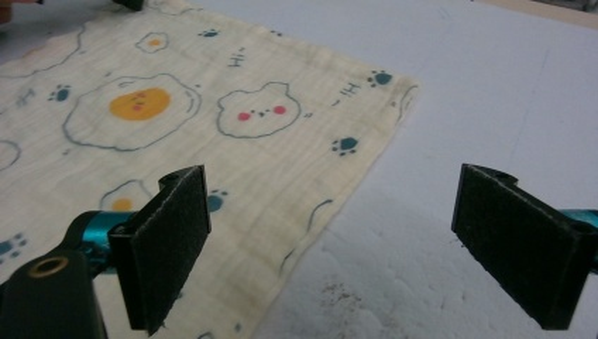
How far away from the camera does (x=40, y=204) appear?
0.536 feet

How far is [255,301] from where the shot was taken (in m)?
0.13

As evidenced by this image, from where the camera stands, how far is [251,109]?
0.20 m

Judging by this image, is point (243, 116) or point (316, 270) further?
point (243, 116)

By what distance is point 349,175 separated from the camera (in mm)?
166

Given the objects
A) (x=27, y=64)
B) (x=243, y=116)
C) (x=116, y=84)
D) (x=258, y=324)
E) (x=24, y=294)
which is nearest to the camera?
(x=24, y=294)

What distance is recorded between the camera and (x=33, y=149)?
18.8 centimetres

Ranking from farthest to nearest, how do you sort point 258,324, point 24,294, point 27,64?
point 27,64, point 258,324, point 24,294

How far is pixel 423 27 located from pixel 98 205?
0.27m

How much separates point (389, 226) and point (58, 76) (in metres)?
0.26

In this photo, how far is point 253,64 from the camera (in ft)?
0.76

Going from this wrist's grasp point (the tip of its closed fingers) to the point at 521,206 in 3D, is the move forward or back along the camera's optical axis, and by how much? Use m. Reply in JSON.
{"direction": "back", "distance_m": 0.041}

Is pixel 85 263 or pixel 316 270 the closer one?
pixel 85 263

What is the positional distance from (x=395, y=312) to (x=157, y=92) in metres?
0.20

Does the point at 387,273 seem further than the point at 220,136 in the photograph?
No

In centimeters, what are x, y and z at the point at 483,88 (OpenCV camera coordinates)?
(12.4, -5.4, 20.5)

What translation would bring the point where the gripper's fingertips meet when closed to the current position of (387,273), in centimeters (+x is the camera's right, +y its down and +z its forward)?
(3.0, 3.9, 2.2)

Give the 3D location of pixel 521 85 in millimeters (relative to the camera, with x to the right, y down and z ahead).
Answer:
(150, -56, 205)

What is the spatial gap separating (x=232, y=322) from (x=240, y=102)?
13.5cm

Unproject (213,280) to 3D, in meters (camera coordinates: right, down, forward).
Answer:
(-0.038, 0.049, 0.136)

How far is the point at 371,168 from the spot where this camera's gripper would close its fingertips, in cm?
6.5

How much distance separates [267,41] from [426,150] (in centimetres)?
15.4

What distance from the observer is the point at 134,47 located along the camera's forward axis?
0.25 meters

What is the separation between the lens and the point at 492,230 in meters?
0.08

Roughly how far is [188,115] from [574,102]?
9.76 inches

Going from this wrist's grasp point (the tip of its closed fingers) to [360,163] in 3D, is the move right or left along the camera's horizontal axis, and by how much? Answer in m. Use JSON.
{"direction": "right", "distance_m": 0.026}

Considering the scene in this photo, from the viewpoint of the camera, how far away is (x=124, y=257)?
0.205 feet
